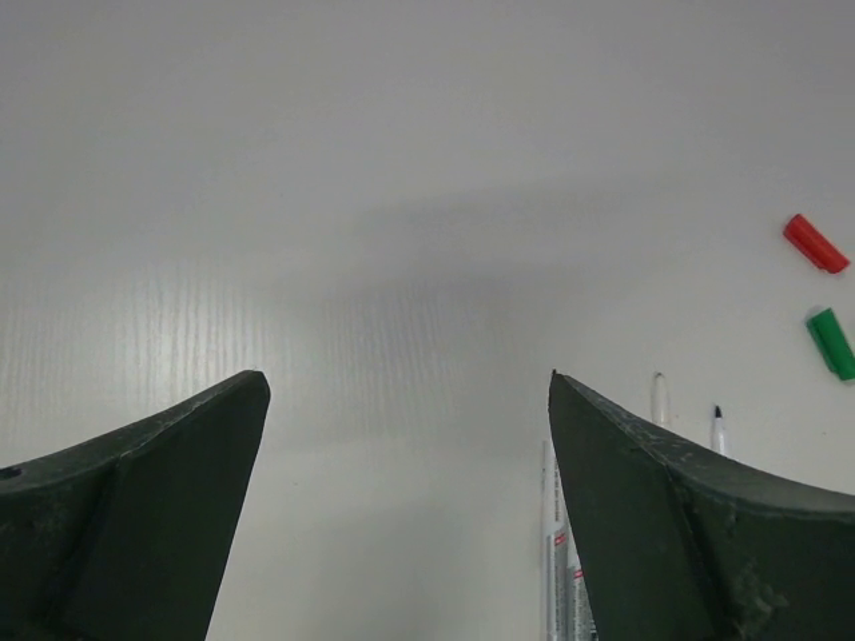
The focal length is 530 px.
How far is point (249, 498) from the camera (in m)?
0.242
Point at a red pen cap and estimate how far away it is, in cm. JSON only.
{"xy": [799, 233], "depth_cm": 31.7}
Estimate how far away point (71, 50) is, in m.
0.316
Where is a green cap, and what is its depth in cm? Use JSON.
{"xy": [823, 326], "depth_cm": 29.7}
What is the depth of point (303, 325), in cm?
27.3
